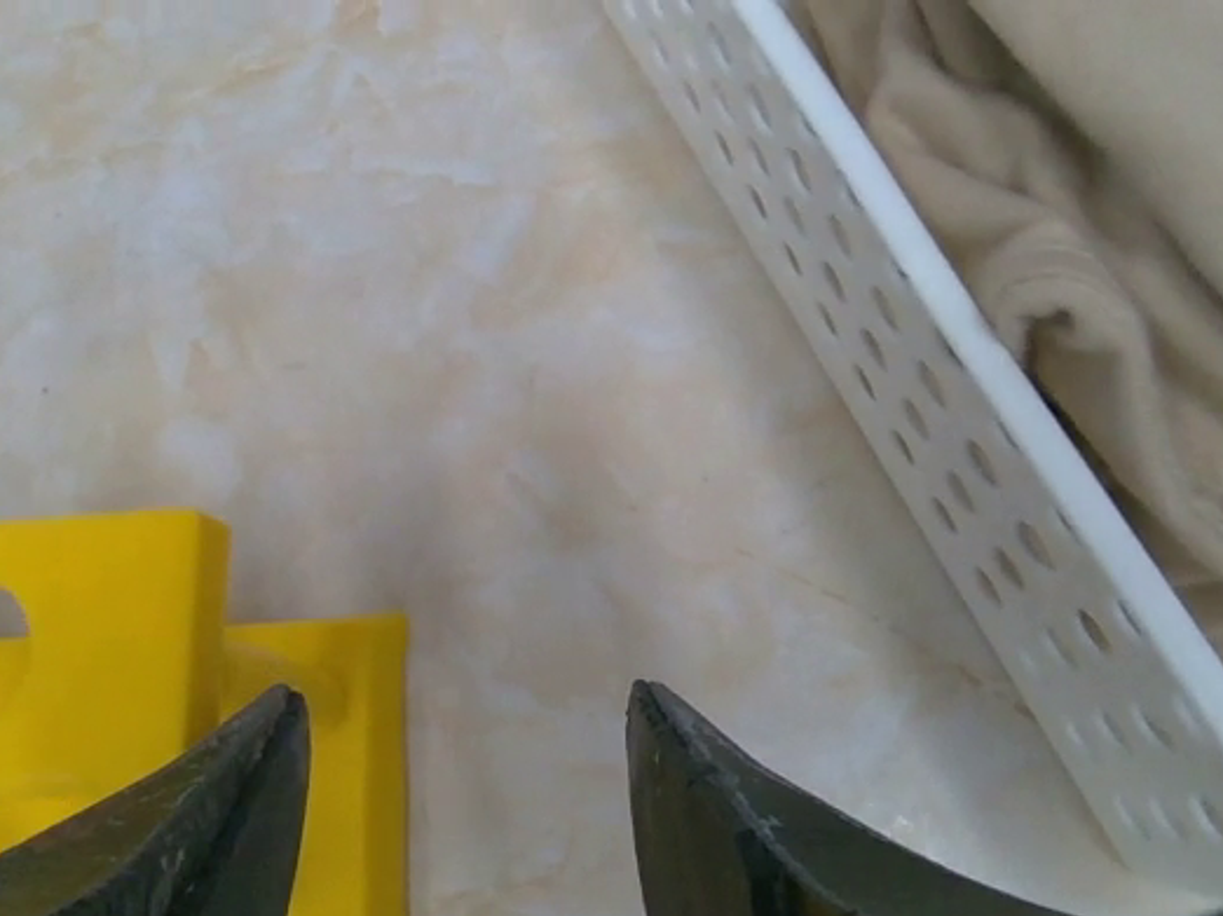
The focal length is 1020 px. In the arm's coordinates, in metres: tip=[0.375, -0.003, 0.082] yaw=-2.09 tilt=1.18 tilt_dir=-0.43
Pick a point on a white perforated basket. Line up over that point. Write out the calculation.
White perforated basket: at (1200, 802)
Where the gripper would land: (537, 761)
Error right in the picture ~ 0.101 m
Error up in the picture ~ -0.014 m
Picture right, in the arm's axes = (cos(yaw), sin(yaw)) = (cos(-2.09), sin(-2.09)) = (-0.496, -0.868)
Picture up, in the arm's axes = (-sin(yaw), cos(yaw)) = (0.868, -0.496)
Move = error right * picture right + error up * picture up = 0.101 * (-0.496, -0.868) + (-0.014) * (0.868, -0.496) = (-0.062, -0.081) m
Goal = tip + move = (0.375, -0.003) + (-0.062, -0.081) = (0.313, -0.084) m
Distance to move = sqrt((-0.062)**2 + (-0.081)**2) = 0.102 m
Already lined up (within 0.02 m)? 0.102 >= 0.02, so no
